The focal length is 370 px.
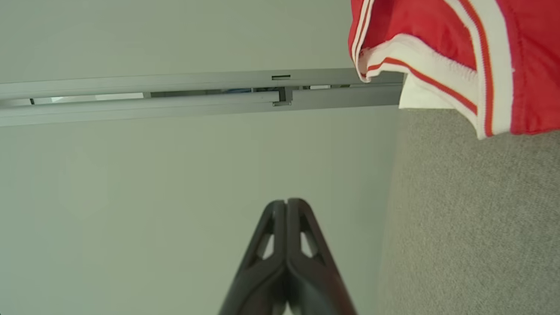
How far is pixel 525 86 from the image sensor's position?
0.433 ft

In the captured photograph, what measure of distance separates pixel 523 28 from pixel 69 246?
0.804m

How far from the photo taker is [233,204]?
27.76 inches

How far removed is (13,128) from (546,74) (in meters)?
0.753

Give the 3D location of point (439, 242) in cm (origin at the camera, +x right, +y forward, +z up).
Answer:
(10.0, 22.8, -5.3)

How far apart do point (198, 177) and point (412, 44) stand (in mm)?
552

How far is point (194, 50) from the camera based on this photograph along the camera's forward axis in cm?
61.3

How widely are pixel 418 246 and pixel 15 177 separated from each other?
71.0cm

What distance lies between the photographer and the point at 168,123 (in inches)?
25.49

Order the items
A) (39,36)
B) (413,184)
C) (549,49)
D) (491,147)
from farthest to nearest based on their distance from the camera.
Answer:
(39,36), (413,184), (491,147), (549,49)

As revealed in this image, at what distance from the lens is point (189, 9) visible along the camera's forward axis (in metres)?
0.592

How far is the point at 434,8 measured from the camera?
16.9cm

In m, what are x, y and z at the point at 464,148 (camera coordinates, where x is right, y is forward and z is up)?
(0.100, 0.200, 0.005)

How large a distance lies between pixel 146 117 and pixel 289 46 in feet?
0.892

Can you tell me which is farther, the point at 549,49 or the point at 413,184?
the point at 413,184

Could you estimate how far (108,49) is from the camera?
0.606m

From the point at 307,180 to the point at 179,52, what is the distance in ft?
1.039

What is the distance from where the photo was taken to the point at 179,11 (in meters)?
0.593

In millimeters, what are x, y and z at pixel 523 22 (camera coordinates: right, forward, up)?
(84, 129, 46)

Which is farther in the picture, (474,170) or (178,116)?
(178,116)

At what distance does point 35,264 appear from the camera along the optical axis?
2.377 ft

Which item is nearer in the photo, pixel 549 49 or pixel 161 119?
pixel 549 49

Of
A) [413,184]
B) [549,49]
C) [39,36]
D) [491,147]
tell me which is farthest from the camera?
[39,36]
